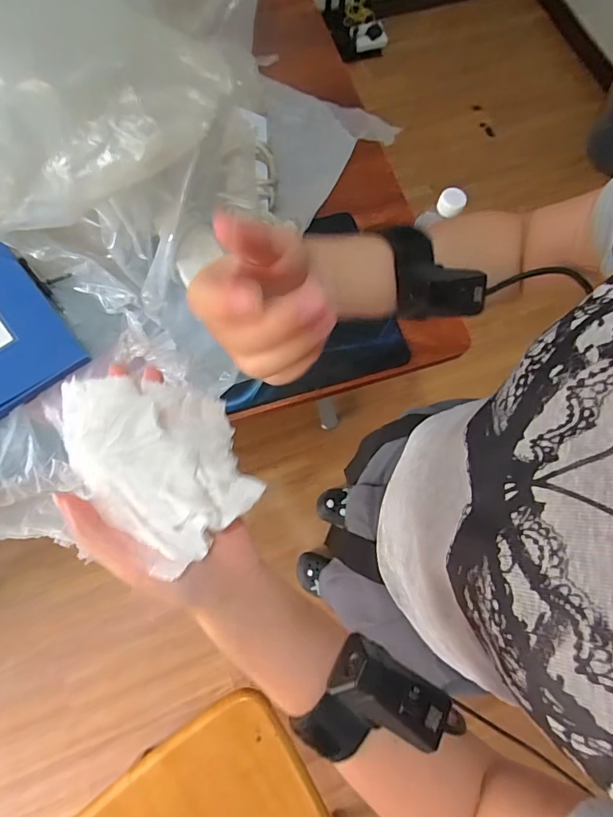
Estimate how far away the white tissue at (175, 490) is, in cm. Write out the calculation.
Opposite edges: (64, 383), (205, 557)
Real size ≈ 14.4 cm
Size in the image = √((205 - 64)² + (557 - 383)²) = 224 px
Focal length ≈ 460 px
Depth = focal length × real size / size in the image = 460 × 14.4 / 224 = 29.6 cm
